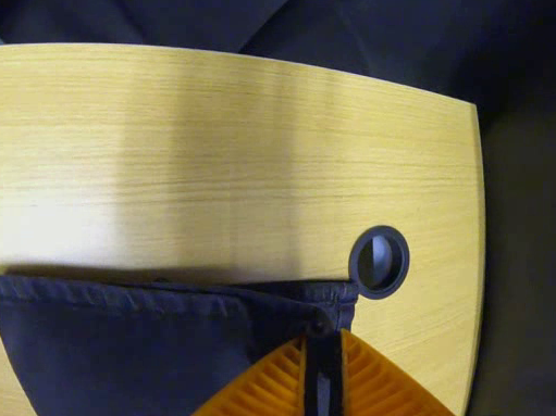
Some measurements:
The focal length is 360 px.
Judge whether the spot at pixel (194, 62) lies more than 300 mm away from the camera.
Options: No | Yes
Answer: No
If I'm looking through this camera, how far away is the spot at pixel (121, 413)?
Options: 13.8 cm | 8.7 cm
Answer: 13.8 cm
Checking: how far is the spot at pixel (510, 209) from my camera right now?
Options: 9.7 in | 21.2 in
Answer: 9.7 in
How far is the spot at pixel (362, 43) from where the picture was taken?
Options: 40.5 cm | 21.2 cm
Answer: 40.5 cm
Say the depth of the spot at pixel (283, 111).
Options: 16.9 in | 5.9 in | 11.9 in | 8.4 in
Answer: 8.4 in
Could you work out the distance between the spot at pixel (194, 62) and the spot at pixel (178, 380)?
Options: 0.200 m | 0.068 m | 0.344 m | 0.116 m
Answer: 0.200 m
